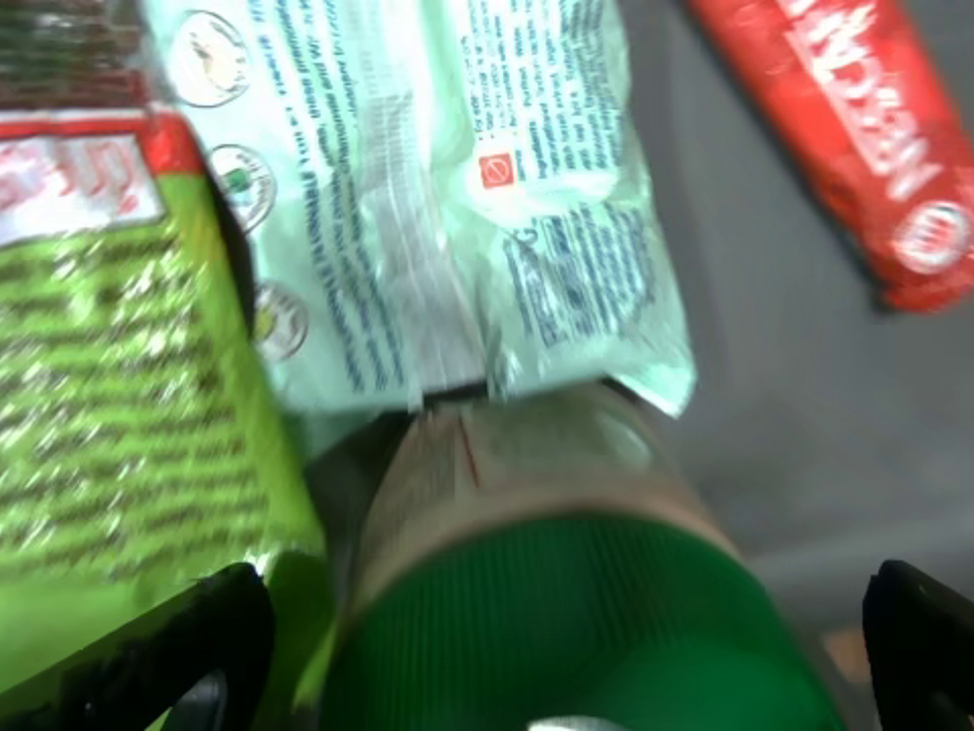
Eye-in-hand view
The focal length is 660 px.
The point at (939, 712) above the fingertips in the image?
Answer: No.
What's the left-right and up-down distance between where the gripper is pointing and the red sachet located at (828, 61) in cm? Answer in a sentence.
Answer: I'd say 4.9 cm right and 7.0 cm up.
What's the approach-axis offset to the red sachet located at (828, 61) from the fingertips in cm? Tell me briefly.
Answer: Roughly 6.5 cm.
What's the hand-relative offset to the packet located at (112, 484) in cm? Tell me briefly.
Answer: About 6.1 cm left, 1.9 cm up and 0.2 cm forward.
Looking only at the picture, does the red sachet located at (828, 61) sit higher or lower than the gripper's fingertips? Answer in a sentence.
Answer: The red sachet located at (828, 61) is higher in the picture.
